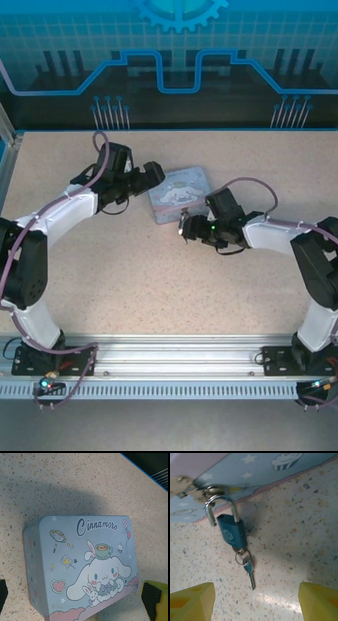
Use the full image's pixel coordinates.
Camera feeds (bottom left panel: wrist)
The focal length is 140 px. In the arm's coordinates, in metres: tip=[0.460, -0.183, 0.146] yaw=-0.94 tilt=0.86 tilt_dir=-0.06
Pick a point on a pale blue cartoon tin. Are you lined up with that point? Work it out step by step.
Pale blue cartoon tin: pixel (81, 568)
Going straight down, the gripper lands at: (19, 570)
Error right in the picture ≈ 0.054 m
Error up in the picture ≈ 0.006 m
Picture right, in the arm's axes = (cos(yaw), sin(yaw)) = (cos(-0.94), sin(-0.94)) = (0.590, -0.808)
Picture up, in the arm's axes = (-sin(yaw), cos(yaw)) = (0.808, 0.590)
Move = error right * picture right + error up * picture up = 0.054 * (0.590, -0.808) + 0.006 * (0.808, 0.590) = (0.037, -0.040) m
Goal = tip + move = (0.460, -0.183) + (0.037, -0.040) = (0.497, -0.223) m
Distance to move = sqrt(0.037^2 + (-0.040)^2) = 0.054 m
Lined up (within 0.02 m)? 0.054 >= 0.02, so no
